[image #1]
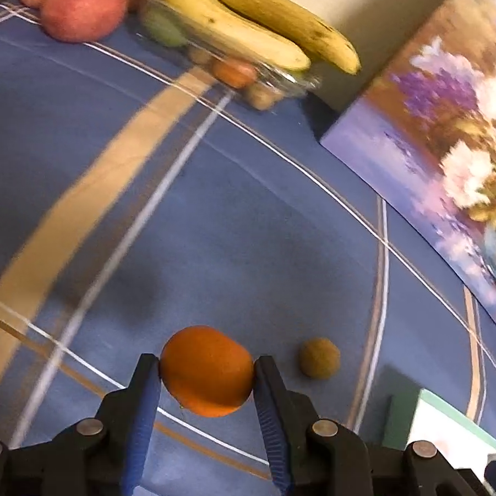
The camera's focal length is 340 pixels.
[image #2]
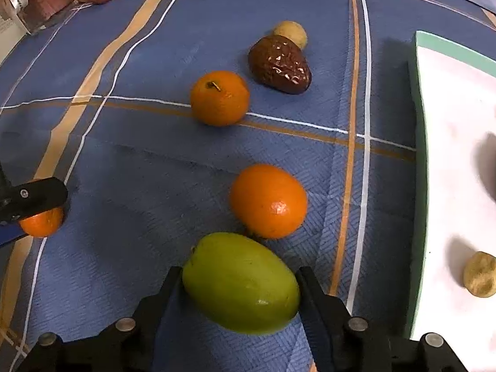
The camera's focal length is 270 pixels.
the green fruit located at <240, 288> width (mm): 49
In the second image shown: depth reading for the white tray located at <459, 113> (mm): 133
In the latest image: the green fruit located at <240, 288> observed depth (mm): 95
